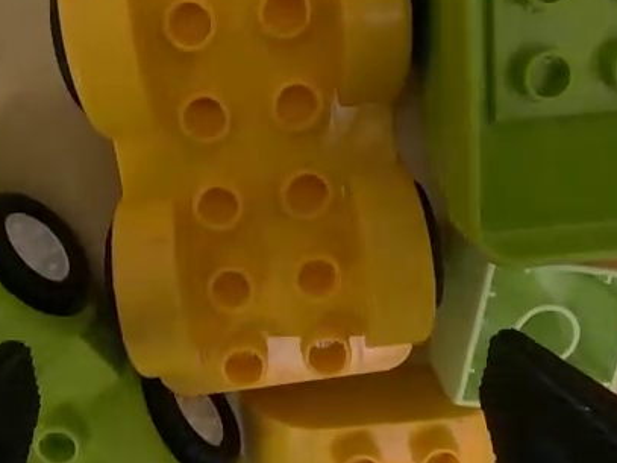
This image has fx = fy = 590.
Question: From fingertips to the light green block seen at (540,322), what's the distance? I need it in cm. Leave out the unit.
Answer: 6.2

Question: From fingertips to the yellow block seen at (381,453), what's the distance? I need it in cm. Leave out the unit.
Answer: 4.9

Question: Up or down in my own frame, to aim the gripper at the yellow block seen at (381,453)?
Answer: down

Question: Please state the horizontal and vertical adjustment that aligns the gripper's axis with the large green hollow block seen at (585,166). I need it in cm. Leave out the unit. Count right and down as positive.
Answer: (5.6, -2.7)

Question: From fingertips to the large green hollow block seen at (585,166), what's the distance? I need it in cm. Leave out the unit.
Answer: 6.5

